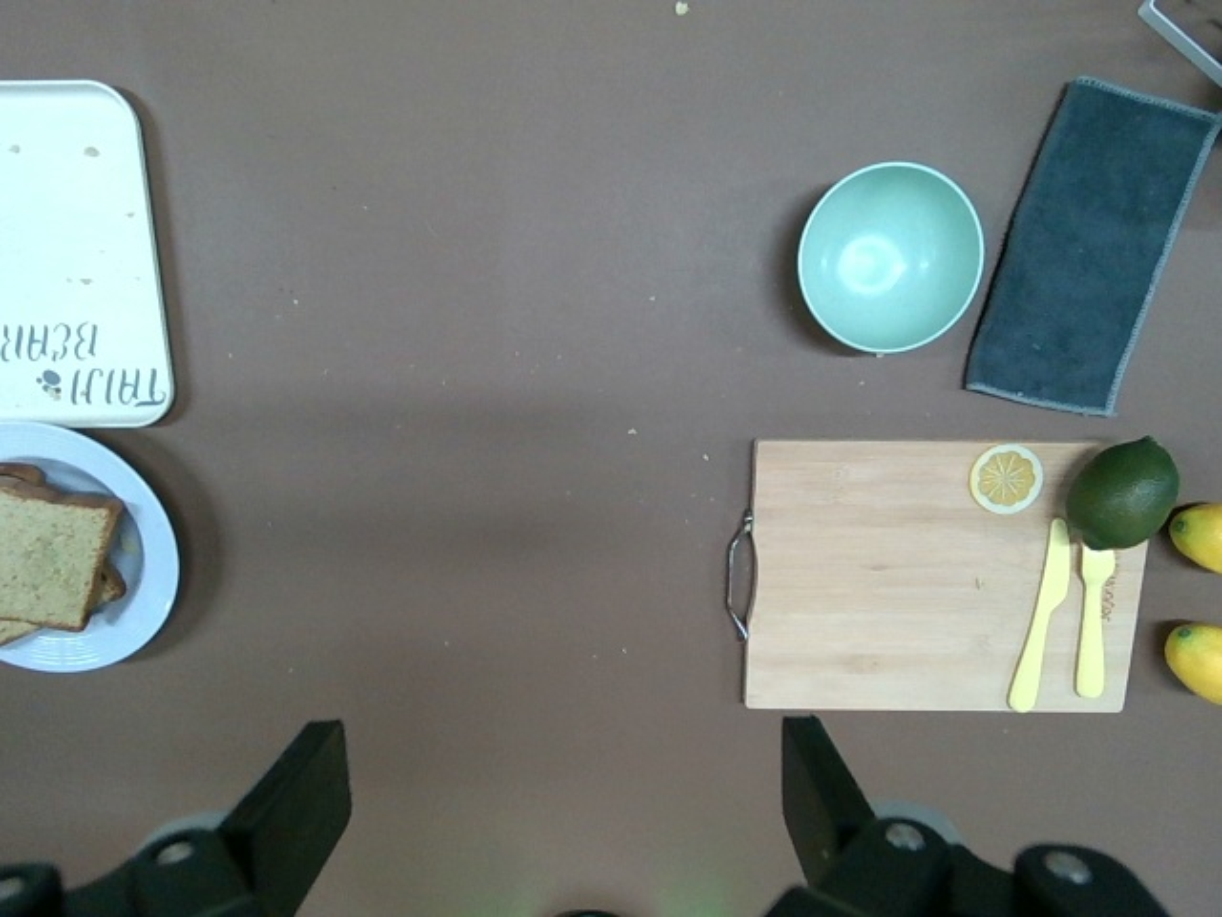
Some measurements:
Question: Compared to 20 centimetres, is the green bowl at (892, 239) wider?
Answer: No

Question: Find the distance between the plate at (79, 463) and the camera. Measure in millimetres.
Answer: Roughly 594 millimetres.

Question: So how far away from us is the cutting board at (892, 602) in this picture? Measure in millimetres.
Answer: About 619 millimetres from the camera.

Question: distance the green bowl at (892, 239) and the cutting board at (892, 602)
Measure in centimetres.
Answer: About 29.5 centimetres.

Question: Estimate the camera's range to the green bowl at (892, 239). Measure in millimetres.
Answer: Maybe 563 millimetres.

